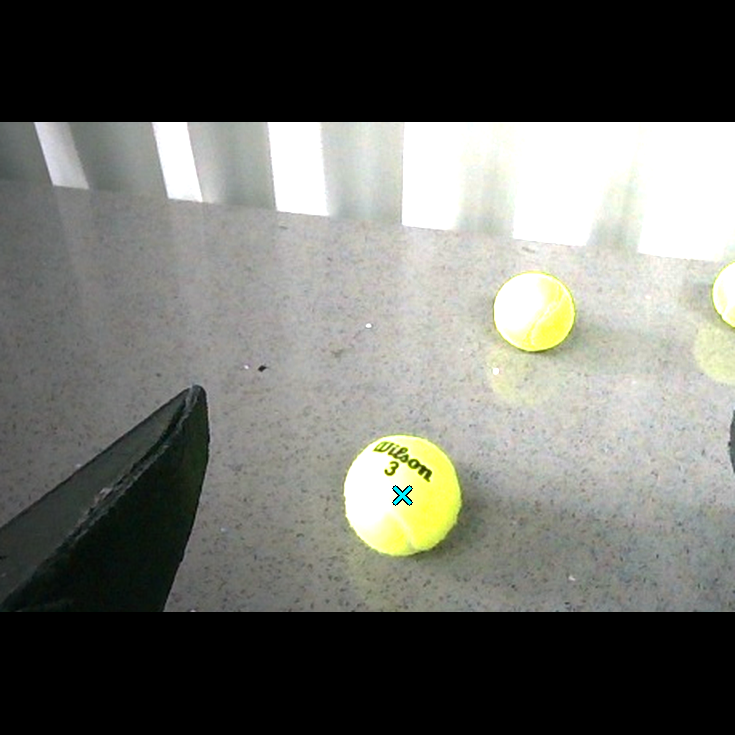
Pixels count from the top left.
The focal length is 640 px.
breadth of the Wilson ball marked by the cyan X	6.7 cm.
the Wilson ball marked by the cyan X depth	35.1 cm.
